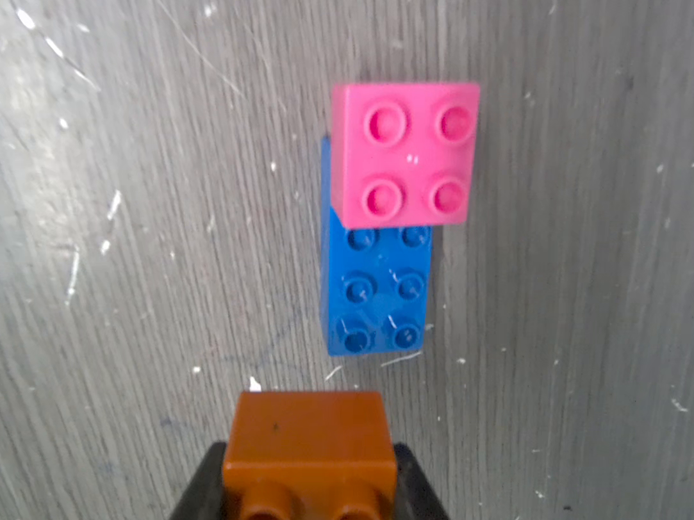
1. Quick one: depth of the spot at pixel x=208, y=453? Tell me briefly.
I'd estimate 9.0 centimeters.
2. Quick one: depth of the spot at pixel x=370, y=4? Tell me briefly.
I'd estimate 12.0 centimeters.
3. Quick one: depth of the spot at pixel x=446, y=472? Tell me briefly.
I'd estimate 19.2 centimeters.
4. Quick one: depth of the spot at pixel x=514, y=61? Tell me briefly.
I'd estimate 13.3 centimeters.
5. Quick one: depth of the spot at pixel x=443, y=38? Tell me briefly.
I'd estimate 12.6 centimeters.
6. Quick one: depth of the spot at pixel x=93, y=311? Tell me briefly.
I'd estimate 14.0 centimeters.
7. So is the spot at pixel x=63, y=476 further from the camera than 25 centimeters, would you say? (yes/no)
no
